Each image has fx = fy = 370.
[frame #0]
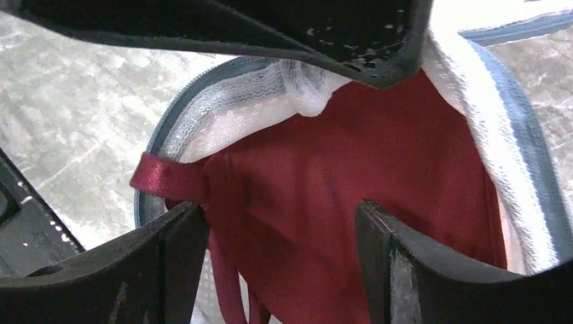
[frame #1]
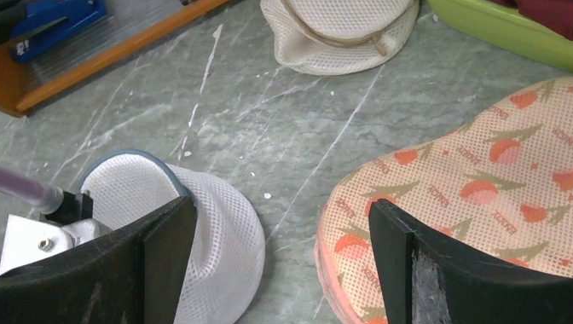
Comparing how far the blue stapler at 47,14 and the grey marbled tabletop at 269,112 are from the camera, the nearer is the grey marbled tabletop.
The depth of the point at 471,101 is 35.9 cm.
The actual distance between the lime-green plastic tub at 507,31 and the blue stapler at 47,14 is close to 54.8 cm.
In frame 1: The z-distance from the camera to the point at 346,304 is 29.1 cm.
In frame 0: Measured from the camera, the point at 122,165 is 26.5 cm away.
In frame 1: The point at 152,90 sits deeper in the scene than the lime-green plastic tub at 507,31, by 15.1 cm.
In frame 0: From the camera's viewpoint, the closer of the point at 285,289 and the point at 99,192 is the point at 285,289.
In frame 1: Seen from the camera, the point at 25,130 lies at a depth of 51.2 cm.
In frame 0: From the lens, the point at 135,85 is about 27.9 cm away.
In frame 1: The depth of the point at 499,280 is 6.3 cm.
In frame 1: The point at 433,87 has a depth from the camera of 37.4 cm.
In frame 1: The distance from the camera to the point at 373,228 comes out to 14.2 cm.
